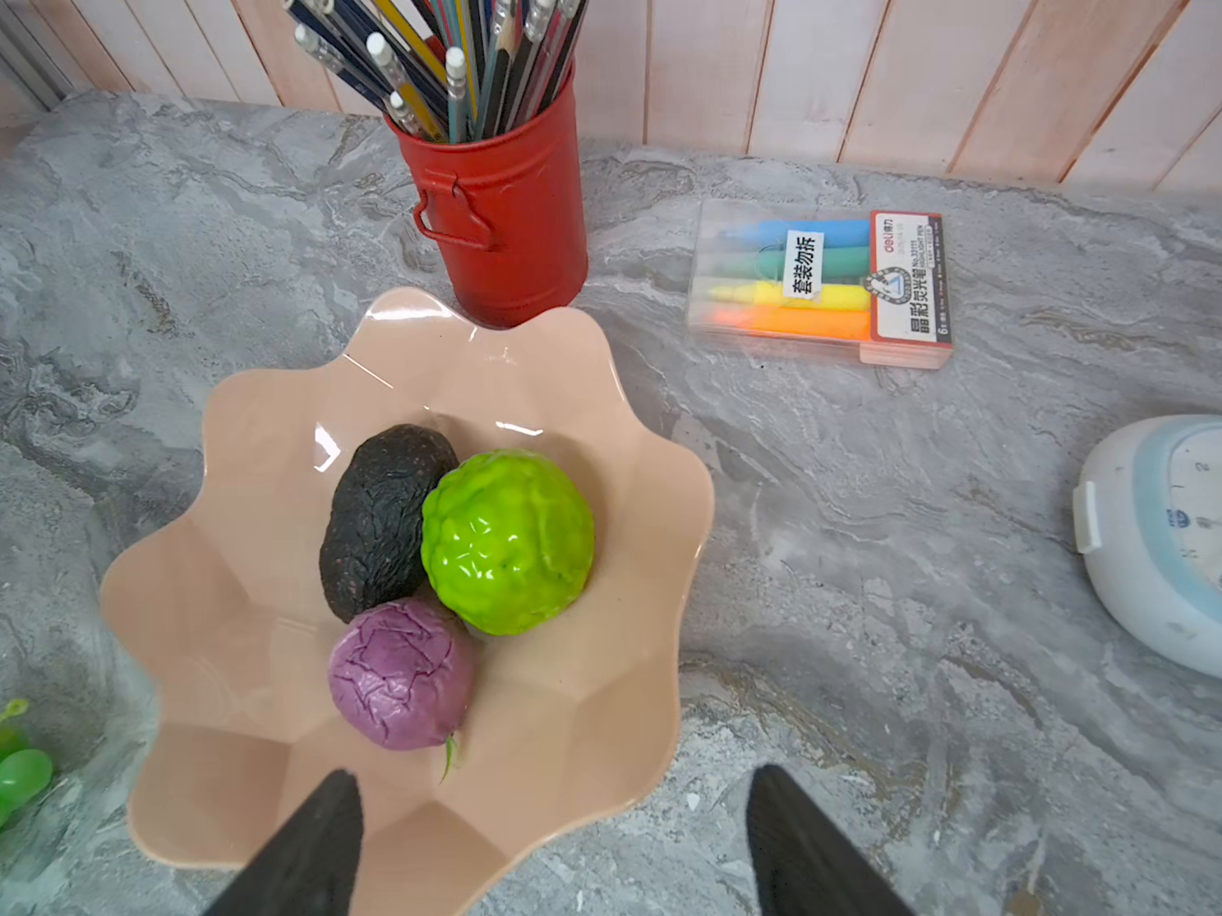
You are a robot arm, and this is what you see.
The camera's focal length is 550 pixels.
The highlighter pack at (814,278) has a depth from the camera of 30.8 centimeters.
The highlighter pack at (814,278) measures 13.4 centimeters across.
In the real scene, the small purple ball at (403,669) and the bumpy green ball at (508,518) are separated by 6.7 centimeters, point to point.
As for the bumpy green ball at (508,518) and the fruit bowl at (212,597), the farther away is the fruit bowl.
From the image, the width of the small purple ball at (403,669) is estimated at 5.6 centimeters.
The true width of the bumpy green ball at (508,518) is 6.7 centimeters.
